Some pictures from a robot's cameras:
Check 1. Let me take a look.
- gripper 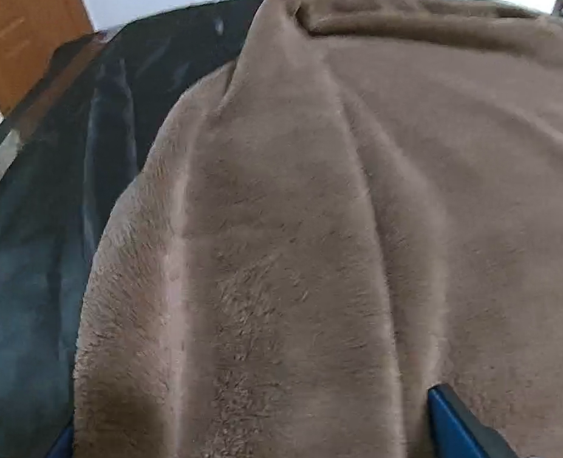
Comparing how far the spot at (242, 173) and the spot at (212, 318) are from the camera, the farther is the spot at (242, 173).
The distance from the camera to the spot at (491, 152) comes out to 16.1 cm.
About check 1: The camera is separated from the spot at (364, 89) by 20.2 cm.
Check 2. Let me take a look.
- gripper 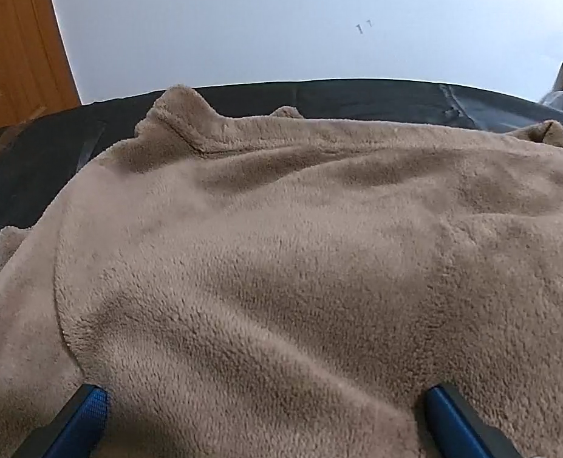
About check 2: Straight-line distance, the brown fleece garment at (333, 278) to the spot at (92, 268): 8.4 cm.
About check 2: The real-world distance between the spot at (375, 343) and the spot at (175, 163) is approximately 13.4 cm.
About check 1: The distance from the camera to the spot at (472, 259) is 12.6 cm.
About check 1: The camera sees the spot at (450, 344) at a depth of 10.7 cm.
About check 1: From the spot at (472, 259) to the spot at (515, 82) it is 15.9 cm.
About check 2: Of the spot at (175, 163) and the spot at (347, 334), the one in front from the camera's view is the spot at (347, 334).
